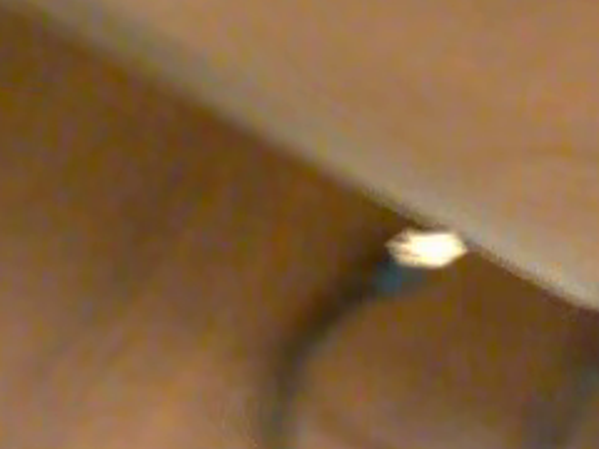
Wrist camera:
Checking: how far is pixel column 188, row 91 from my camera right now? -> about 340 millimeters
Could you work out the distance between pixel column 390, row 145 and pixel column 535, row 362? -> about 100 millimeters
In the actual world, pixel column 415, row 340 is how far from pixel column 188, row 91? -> about 137 millimeters
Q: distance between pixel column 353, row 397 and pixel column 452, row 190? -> about 90 millimeters
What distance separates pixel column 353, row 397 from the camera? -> about 313 millimeters
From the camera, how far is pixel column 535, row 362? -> about 319 millimeters
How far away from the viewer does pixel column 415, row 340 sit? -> about 319 millimeters
